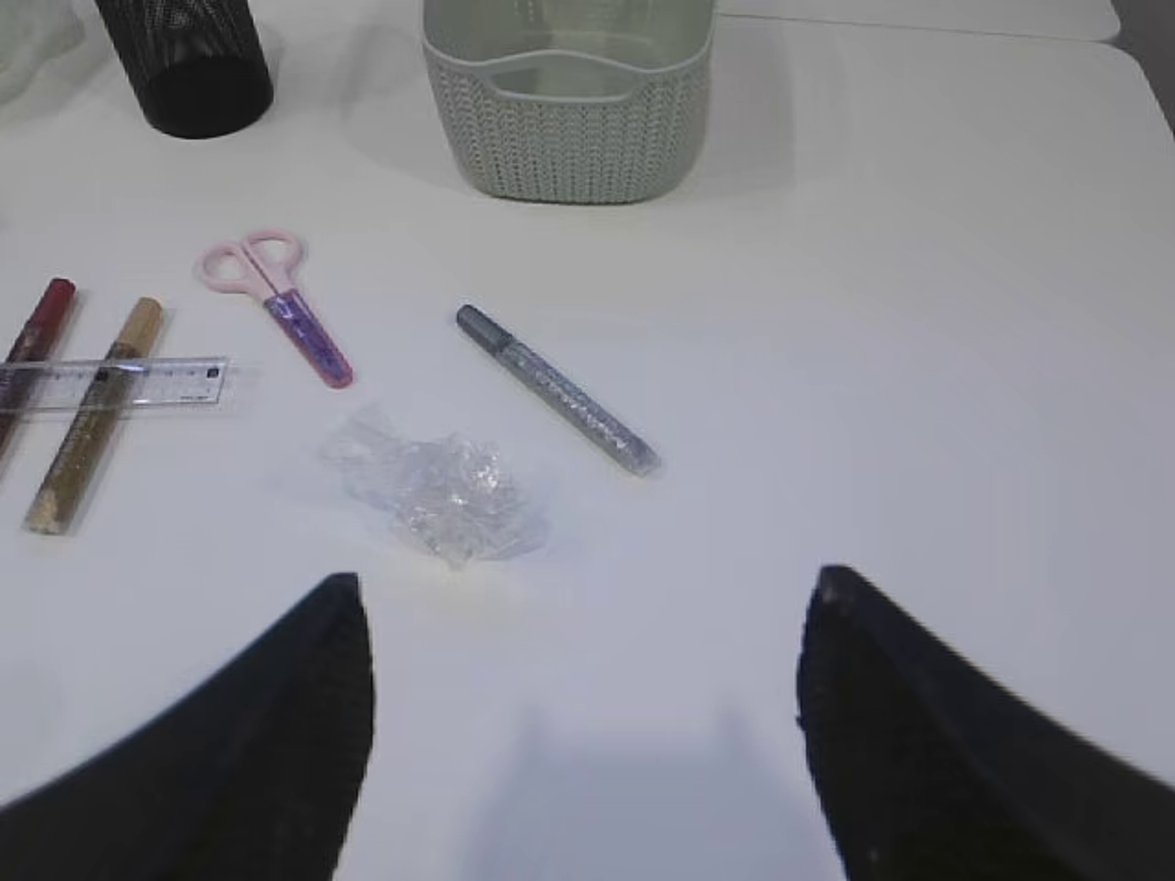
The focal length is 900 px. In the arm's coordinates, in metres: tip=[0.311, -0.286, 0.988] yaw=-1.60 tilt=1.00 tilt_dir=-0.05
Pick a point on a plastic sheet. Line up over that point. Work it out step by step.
Plastic sheet: at (437, 485)
Spot straight below the gripper: (553, 841)
Error right in the image ≈ -0.051 m
Error up in the image ≈ 0.146 m
Image right, in the arm's axes = (cos(yaw), sin(yaw)) = (cos(-1.60), sin(-1.60)) = (-0.029, -1.000)
Image up, in the arm's axes = (-sin(yaw), cos(yaw)) = (1.000, -0.029)
Move = error right × image right + error up × image up = -0.051 × (-0.029, -1.000) + 0.146 × (1.000, -0.029) = (0.147, 0.047) m
New position = tip + move = (0.311, -0.286) + (0.147, 0.047) = (0.458, -0.239) m
Length of the move = √(0.147² + 0.047²) = 0.154 m
Lined up before the move (within 0.02 m)? 0.154 ≥ 0.02, so no
